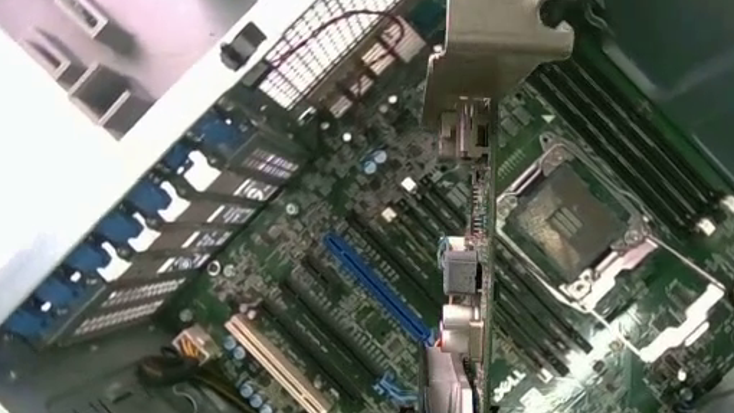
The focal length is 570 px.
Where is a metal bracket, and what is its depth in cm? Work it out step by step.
Pixel: (498, 39)
Opposite edges: (445, 42), (568, 53)
Span in the image = √((568 − 445)² + (53 − 42)²) = 123 px
Actual span ≈ 2.4 cm
Distance = focal length × actual span / span in the image = 570 × 2.4 / 123 = 11.1 cm
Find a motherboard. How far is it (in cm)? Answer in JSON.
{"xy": [639, 278], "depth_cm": 36.1}
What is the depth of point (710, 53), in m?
0.265
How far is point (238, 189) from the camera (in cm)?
30.7
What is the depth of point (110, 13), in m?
0.383
